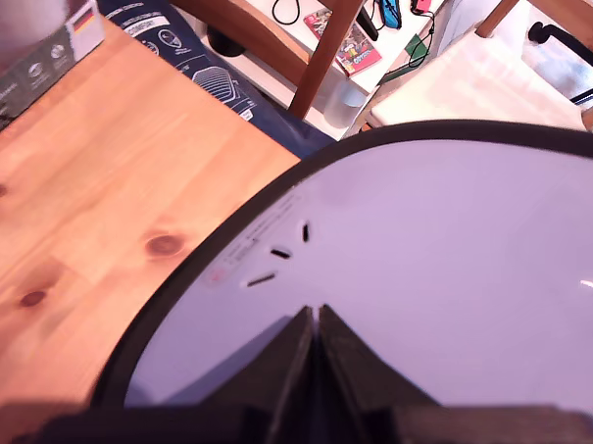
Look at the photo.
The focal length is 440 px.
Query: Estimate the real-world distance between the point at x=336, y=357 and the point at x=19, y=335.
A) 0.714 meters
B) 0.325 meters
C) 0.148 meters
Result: B
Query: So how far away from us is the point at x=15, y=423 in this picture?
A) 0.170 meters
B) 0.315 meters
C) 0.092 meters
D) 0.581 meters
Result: B
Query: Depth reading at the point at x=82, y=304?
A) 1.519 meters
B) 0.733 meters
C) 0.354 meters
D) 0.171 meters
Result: C
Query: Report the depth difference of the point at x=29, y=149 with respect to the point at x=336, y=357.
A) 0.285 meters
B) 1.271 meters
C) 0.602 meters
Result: A
